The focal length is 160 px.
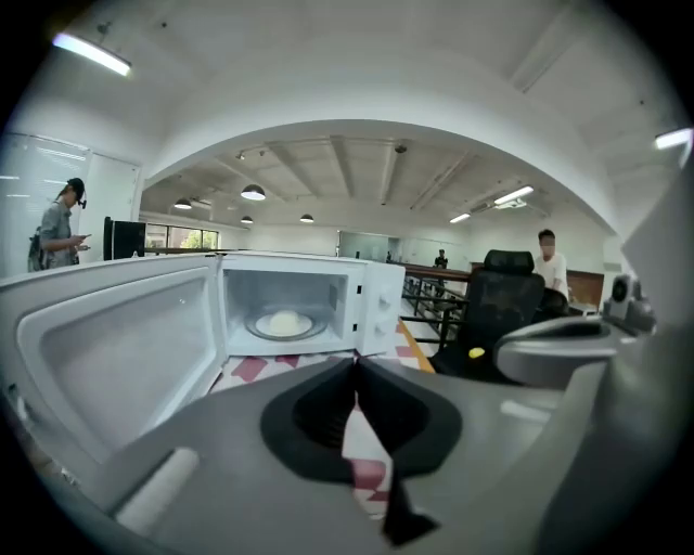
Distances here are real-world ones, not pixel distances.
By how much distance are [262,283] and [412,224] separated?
598.7 cm

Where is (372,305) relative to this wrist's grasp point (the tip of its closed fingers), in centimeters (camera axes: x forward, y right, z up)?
(28.9, 4.9, -1.7)

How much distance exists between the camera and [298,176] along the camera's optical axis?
13.969ft

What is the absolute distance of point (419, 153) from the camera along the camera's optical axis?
10.013 feet

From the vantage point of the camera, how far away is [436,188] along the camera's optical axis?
4.140 metres

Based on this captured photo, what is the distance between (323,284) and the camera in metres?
0.642

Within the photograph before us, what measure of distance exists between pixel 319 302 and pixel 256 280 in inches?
10.10

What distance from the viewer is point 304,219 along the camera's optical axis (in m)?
5.460

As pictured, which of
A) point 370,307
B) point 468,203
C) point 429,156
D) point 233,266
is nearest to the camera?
point 233,266

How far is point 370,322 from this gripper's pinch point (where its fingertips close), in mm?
303

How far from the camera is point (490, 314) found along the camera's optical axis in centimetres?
90.6

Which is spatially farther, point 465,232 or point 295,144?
point 465,232

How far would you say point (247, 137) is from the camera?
46.69 inches

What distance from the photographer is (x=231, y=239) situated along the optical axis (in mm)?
4961

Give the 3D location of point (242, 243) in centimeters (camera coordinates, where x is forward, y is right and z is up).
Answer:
(507.0, -374.3, 117.3)

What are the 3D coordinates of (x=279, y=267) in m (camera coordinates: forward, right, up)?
(0.337, -0.152, 0.021)

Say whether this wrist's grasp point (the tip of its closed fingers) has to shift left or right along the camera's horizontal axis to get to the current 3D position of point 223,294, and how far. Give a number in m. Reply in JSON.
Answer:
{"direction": "left", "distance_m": 0.282}

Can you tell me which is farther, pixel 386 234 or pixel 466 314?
pixel 386 234

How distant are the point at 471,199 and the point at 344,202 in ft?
14.822

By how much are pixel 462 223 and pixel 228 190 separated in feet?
27.444

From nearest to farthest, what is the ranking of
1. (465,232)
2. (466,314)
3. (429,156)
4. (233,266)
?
(233,266) → (466,314) → (429,156) → (465,232)

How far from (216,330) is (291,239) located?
5.693 metres

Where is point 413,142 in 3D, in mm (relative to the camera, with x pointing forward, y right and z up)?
(2714, 1336, 2805)

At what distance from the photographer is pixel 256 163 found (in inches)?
131.17

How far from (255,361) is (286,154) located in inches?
186.94

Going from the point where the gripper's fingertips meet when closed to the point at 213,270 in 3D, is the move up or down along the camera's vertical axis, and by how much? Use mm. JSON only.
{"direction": "up", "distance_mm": 66}
